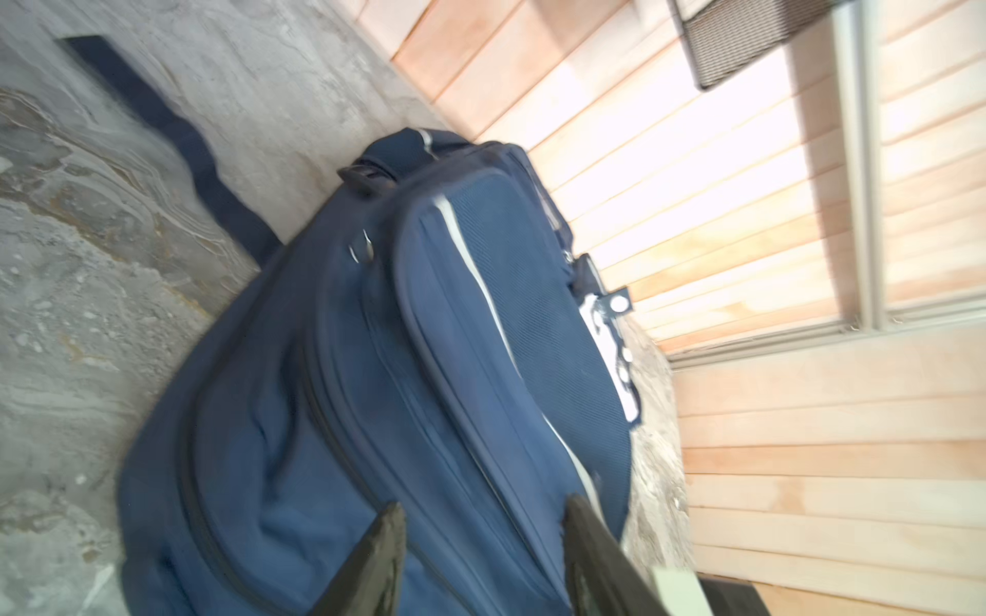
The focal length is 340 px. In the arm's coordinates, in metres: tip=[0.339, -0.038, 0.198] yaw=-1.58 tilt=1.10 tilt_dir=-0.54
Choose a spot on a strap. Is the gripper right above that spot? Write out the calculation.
Strap: at (176, 133)
Going straight down, the gripper lands at: (329, 502)
Gap right in the image: about -0.101 m
Gap up in the image: about 0.206 m
Image right, in the arm's axes = (cos(yaw), sin(yaw)) = (cos(-1.58), sin(-1.58)) = (-0.009, -1.000)
Image up, in the arm's axes = (-sin(yaw), cos(yaw)) = (1.000, -0.009)
Move = gap right * image right + gap up * image up = -0.101 * (-0.009, -1.000) + 0.206 * (1.000, -0.009) = (0.207, 0.099) m
New position = tip + move = (0.339, -0.038) + (0.207, 0.099) = (0.546, 0.061) m
Distance to move = sqrt(0.207^2 + 0.099^2) = 0.229 m
Lined up (within 0.02 m)? 0.229 >= 0.02, so no
